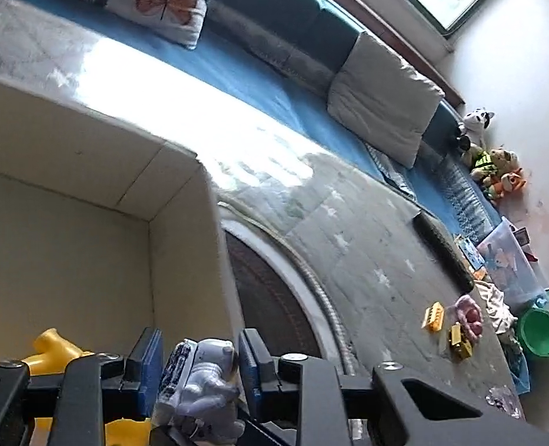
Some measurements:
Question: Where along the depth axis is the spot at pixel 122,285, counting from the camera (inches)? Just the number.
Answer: 9.9

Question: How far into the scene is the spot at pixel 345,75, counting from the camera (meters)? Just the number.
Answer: 1.907

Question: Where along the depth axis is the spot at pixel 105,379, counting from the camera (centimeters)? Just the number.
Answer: 9.5

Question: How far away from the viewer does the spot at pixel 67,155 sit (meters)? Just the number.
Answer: 0.237

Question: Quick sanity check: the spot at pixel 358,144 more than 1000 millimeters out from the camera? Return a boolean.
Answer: true

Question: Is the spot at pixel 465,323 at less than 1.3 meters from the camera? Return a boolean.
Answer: true

